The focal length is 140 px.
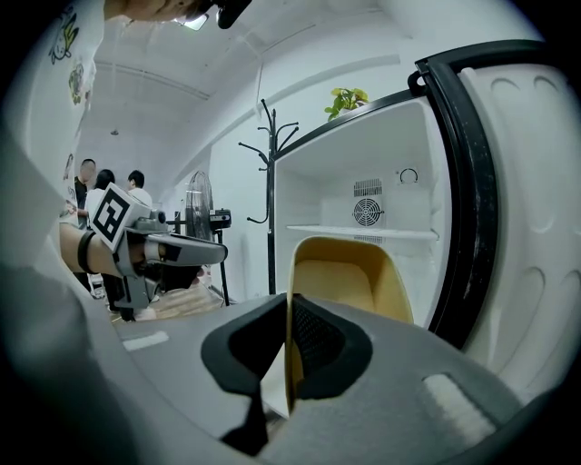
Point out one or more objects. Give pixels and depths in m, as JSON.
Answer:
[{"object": "open container", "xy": [349, 278], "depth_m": 0.148}]

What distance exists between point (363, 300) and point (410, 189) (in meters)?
0.316

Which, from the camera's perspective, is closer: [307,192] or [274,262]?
[274,262]

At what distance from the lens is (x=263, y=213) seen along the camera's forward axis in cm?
107.6

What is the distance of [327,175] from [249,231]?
92.8cm

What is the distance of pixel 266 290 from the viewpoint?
1.110m

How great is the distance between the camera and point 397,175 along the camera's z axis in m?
0.299

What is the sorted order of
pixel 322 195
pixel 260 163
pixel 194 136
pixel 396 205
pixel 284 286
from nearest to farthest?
pixel 396 205 < pixel 284 286 < pixel 322 195 < pixel 260 163 < pixel 194 136

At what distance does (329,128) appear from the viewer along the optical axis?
22.8 centimetres

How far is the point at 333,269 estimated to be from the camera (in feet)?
0.493

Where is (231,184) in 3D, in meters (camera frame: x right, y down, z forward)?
(-0.630, -0.463, 1.355)

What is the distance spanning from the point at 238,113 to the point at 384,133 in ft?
5.399

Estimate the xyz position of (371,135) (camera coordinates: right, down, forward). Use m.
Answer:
(0.157, -0.178, 0.212)

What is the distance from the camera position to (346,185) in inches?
16.72

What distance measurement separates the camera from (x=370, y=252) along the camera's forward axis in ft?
0.459

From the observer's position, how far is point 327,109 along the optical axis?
0.300 meters

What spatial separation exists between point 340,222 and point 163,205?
4141 mm
